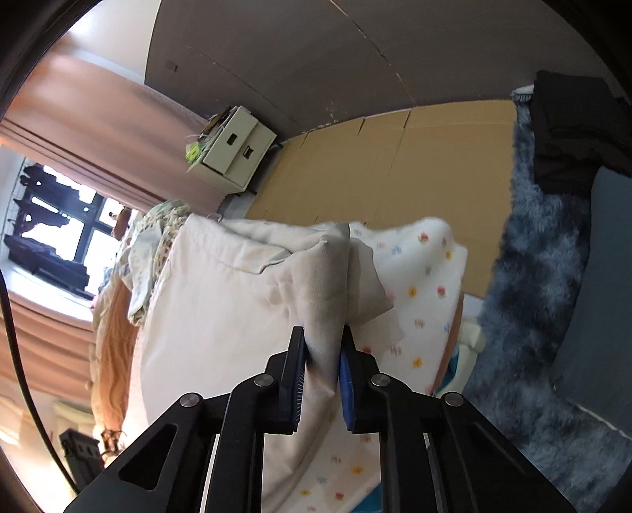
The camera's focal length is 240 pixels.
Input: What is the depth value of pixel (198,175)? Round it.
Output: 52 in
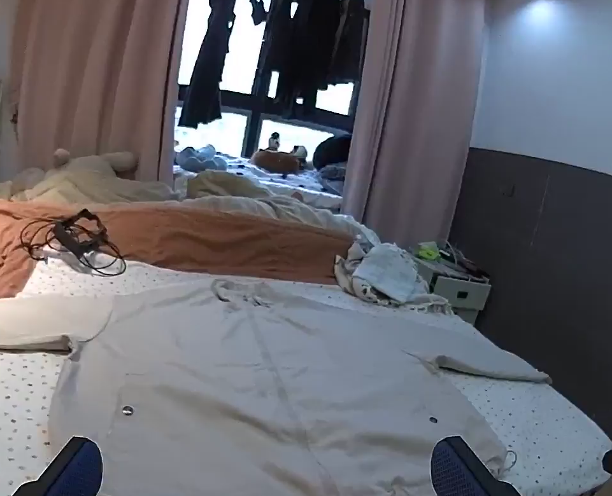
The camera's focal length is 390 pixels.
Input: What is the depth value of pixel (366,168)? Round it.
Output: 81 in
